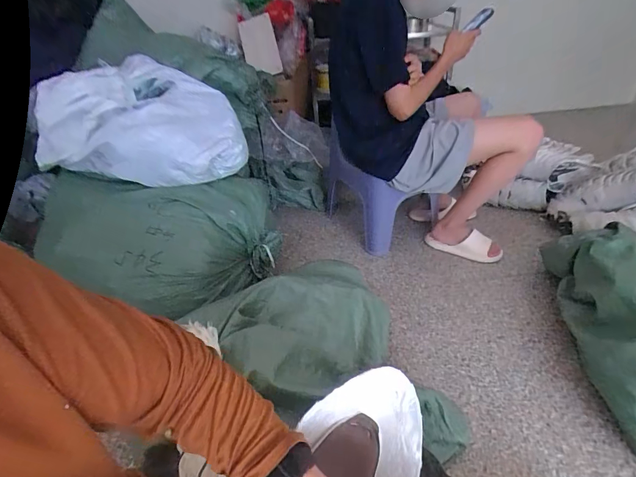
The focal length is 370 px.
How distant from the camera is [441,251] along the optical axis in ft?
4.562

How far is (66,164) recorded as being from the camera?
3.765 ft

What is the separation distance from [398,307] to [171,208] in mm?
772

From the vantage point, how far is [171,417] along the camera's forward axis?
344 millimetres

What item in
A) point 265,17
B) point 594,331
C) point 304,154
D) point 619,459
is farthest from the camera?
point 265,17

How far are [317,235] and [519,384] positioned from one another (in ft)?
2.840

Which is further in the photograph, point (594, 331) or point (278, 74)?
point (278, 74)

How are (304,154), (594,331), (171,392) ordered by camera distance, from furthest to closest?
(304,154)
(594,331)
(171,392)

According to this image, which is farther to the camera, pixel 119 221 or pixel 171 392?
pixel 119 221

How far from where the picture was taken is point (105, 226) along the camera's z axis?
107.0 centimetres

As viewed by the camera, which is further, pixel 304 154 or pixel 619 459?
pixel 304 154

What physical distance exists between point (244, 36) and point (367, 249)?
1.474 m

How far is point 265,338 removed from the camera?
0.791m

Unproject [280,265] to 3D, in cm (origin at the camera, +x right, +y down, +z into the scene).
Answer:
(-14.6, 10.6, 142.7)

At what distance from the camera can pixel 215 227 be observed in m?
1.119

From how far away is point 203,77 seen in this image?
1407mm

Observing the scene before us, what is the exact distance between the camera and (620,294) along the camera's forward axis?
0.896 metres

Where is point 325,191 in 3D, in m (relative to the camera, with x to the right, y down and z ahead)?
(0.034, -0.209, 1.617)

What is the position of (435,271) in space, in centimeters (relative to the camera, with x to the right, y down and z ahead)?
(41.9, 11.9, 130.6)

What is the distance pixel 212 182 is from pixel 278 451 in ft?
3.254

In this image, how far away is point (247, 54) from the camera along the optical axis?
6.906ft

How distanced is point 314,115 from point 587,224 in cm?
146.1

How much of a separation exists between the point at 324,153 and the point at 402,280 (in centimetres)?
76.2
